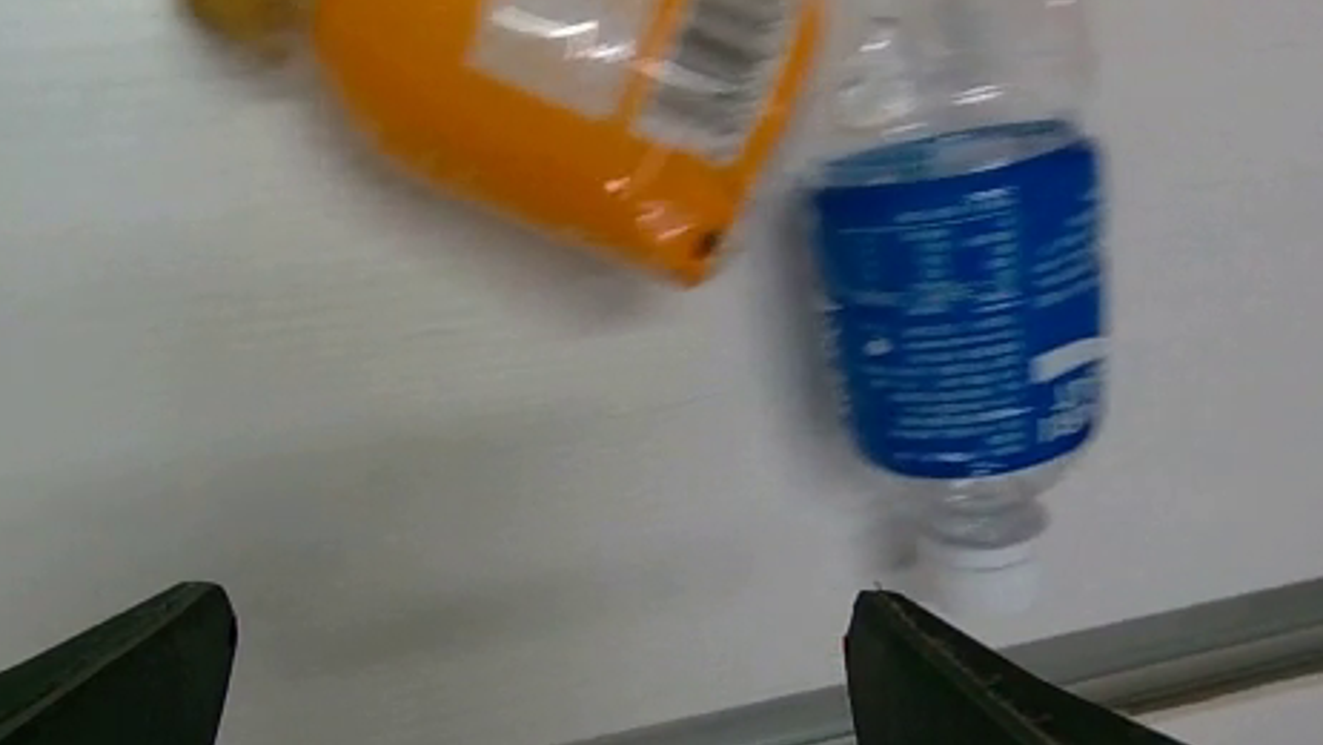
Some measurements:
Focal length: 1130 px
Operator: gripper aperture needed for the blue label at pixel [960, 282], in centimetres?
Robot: About 5.8 centimetres, judging by the image.
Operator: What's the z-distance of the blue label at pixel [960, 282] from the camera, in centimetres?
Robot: Its depth is about 23.3 centimetres.
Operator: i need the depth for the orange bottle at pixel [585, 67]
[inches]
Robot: Looks like 7.6 inches.
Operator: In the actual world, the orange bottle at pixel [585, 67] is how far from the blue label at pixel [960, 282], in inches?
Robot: Roughly 3.6 inches.
